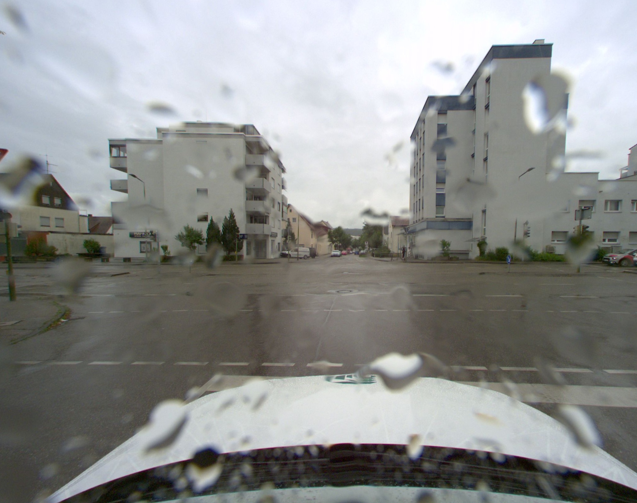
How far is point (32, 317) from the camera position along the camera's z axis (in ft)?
30.7

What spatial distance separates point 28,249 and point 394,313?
41.0 metres

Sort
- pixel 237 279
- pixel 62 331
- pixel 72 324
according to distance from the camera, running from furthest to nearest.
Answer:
pixel 237 279, pixel 72 324, pixel 62 331

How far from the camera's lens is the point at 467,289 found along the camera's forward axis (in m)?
13.2

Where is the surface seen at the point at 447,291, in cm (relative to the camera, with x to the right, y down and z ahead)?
(587, 177, 1307)

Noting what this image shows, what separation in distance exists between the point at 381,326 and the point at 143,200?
1634 inches

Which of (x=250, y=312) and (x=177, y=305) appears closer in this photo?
(x=250, y=312)

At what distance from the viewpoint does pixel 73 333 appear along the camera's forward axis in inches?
286

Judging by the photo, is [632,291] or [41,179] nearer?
[41,179]

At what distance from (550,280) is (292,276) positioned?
15.3 m

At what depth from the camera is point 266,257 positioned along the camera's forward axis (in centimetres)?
4127

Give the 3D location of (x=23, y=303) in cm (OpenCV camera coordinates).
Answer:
(-1046, 187, 1181)

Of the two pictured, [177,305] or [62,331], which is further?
[177,305]

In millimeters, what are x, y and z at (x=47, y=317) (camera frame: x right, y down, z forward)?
(-7672, 1881, 9356)

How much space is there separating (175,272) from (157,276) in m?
1.50

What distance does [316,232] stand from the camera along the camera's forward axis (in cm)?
7523

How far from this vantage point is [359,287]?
14484mm

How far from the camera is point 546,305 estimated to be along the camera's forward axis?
30.5ft

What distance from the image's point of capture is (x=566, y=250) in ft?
96.6

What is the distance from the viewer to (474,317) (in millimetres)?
7527

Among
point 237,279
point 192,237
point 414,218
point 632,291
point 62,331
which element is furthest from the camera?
point 414,218

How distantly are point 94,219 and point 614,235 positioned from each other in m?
93.1

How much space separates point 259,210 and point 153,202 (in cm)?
1396
